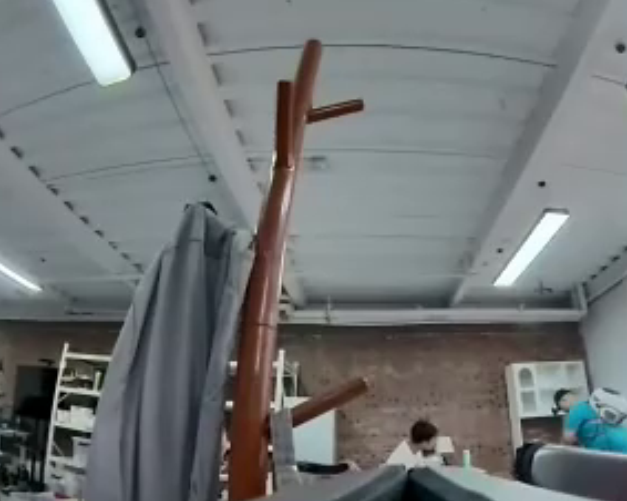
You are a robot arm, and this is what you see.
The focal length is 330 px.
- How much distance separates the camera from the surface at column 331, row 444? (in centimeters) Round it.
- Around 287cm
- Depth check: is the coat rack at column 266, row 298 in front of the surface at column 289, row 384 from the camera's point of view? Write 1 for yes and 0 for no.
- 1
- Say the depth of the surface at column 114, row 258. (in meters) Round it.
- Around 3.73m
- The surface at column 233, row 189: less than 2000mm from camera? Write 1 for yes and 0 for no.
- 0
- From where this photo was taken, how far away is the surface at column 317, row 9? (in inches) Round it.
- Around 58in
